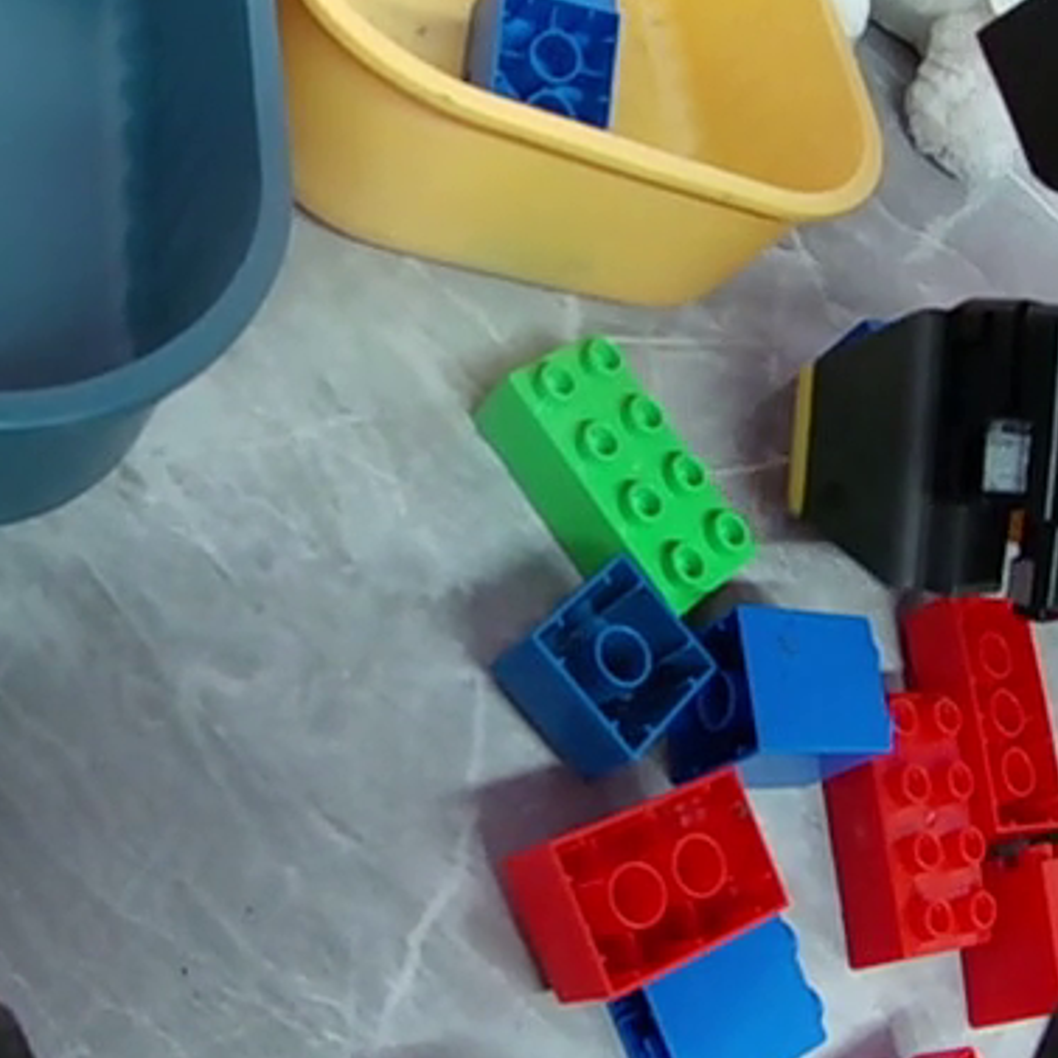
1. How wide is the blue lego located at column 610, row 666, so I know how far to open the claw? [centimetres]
around 3.8cm
